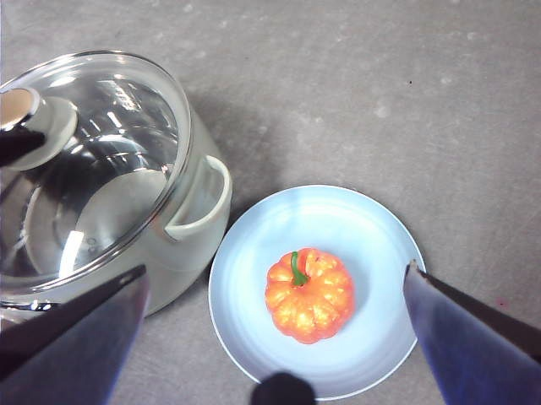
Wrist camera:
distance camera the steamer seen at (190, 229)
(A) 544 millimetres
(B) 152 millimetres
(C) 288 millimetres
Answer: C
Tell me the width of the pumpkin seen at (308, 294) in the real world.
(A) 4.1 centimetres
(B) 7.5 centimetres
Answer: B
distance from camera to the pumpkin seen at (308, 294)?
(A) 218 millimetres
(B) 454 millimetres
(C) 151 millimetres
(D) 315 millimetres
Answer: D
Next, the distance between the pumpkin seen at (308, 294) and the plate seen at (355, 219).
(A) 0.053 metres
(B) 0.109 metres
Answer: B
